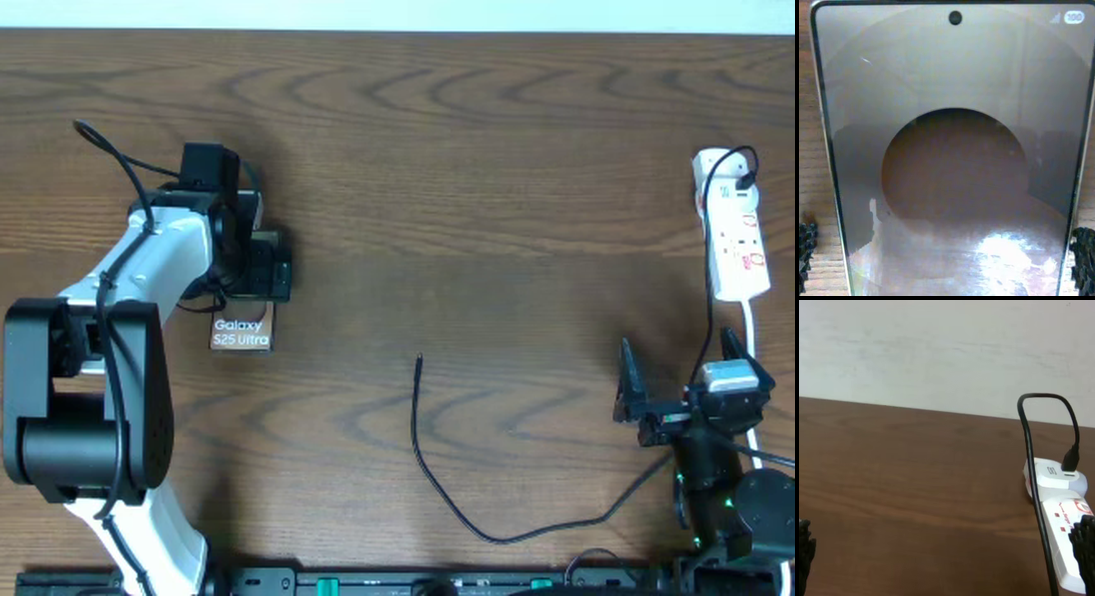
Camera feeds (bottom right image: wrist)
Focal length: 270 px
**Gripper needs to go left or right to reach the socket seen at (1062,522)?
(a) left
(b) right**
b

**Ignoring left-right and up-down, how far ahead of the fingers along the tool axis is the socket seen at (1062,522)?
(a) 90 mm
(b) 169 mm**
b

